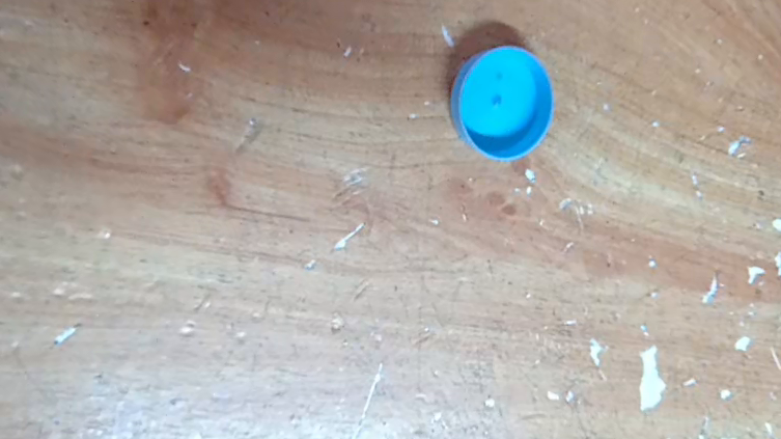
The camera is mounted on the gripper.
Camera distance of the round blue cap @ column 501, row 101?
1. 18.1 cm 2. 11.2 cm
1
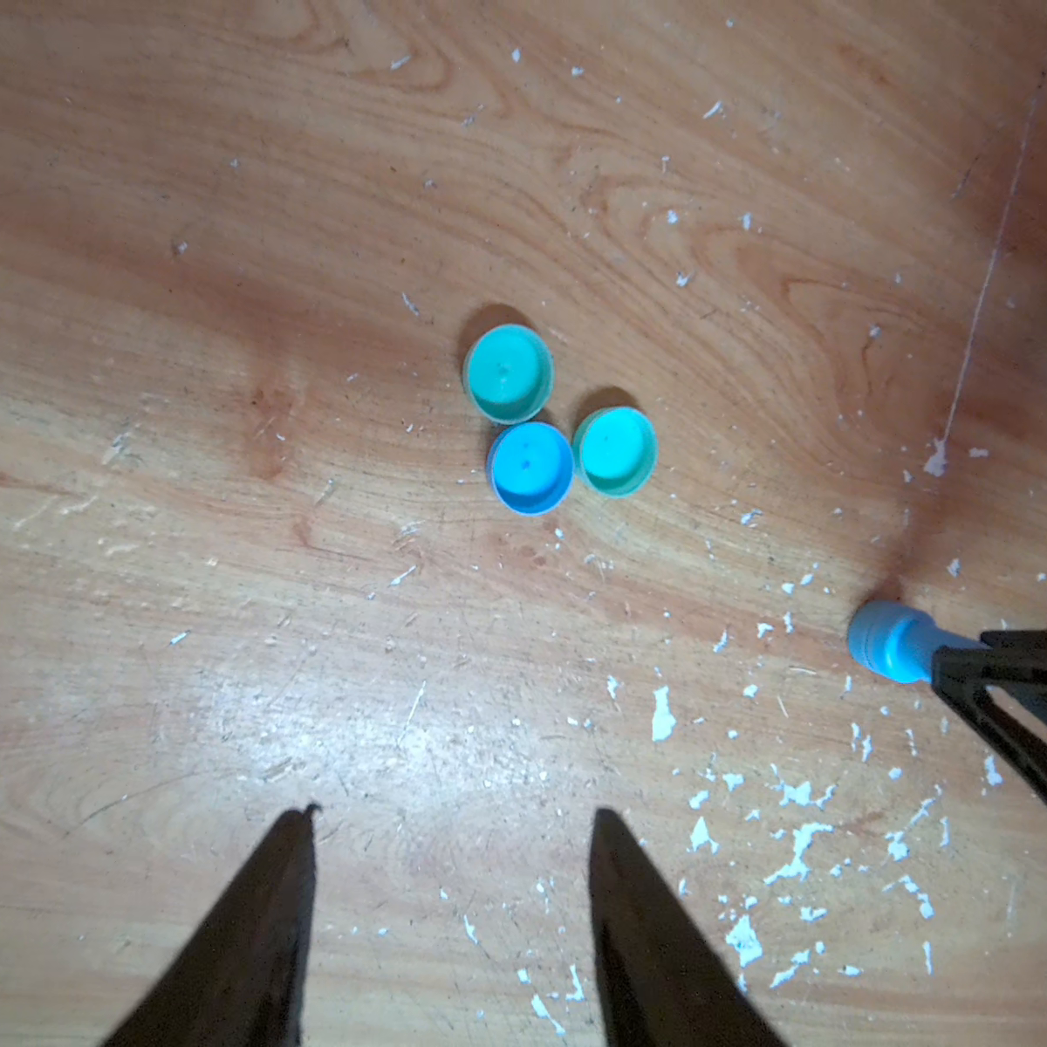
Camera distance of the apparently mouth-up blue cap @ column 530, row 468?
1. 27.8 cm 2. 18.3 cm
2
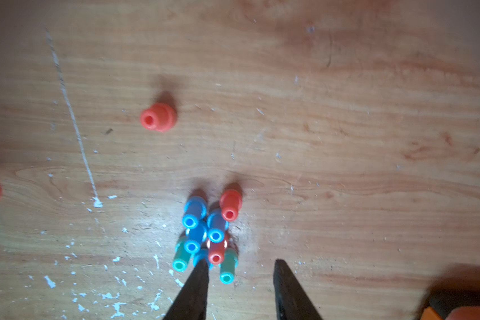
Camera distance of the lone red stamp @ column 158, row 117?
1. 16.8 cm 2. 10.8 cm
1
